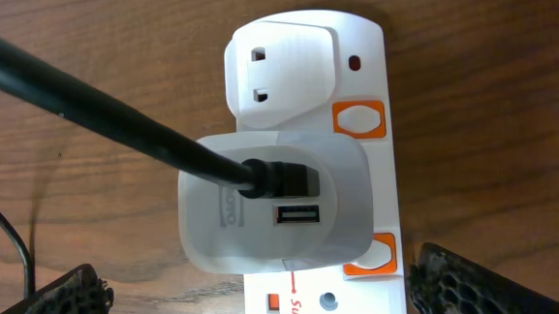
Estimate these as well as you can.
The remaining forward travel before the fingers are even with the white power strip is 2 cm.
Centering the tool tip on the white power strip calls for a sideways translation of 3 cm right.
